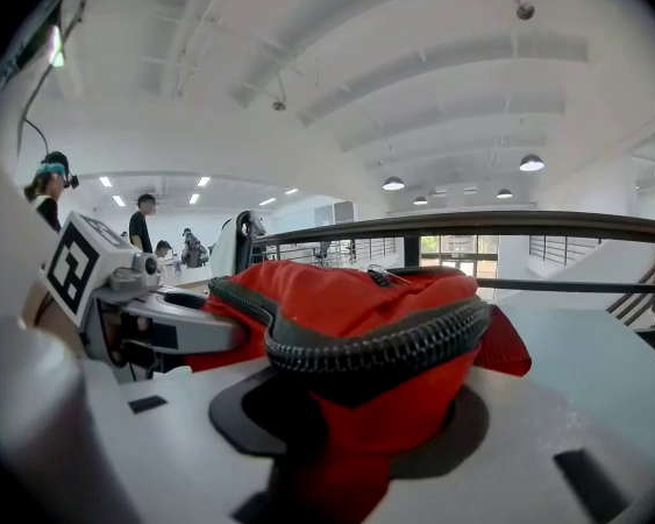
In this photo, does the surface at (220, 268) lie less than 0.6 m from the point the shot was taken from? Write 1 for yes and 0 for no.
0

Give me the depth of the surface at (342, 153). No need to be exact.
about 4.5 m

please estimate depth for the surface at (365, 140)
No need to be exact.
about 4.0 m

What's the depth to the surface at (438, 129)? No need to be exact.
about 3.1 m

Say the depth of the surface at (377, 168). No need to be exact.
about 5.3 m

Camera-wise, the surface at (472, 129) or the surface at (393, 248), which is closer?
the surface at (472, 129)

